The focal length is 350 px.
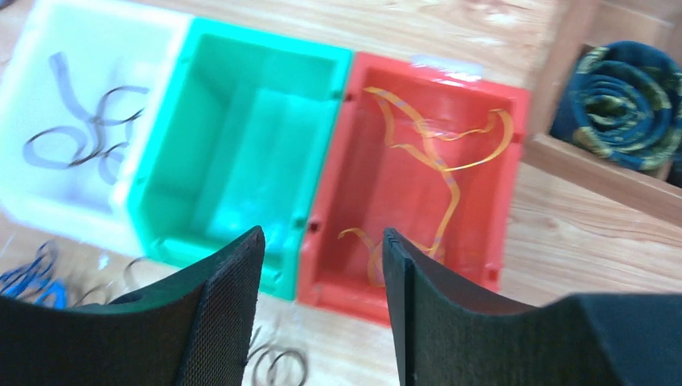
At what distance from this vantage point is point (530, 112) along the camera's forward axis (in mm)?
285

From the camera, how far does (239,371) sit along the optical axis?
4.34 inches

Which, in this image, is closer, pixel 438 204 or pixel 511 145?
pixel 511 145

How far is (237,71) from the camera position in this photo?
29.4cm

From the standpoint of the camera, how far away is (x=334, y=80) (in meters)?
0.233

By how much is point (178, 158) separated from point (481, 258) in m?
0.222

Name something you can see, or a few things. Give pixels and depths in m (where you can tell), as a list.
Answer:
- red bin (482, 266): 0.211 m
- green bin (241, 137): 0.311 m
- orange cable (429, 146)

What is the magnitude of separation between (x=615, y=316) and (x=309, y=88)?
11.01 inches

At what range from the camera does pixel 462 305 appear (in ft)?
0.223

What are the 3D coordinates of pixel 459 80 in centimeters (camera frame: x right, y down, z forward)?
(8.1, -7.4, 22.8)

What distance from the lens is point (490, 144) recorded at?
0.251 m

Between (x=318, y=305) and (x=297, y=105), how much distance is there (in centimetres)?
17.3

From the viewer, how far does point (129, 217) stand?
235 millimetres

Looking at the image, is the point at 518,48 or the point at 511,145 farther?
the point at 518,48

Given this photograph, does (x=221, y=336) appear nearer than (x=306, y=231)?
Yes

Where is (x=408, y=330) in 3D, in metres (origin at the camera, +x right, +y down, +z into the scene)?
(0.020, 0.039, 0.096)

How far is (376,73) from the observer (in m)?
0.238

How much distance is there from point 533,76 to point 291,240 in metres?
0.261
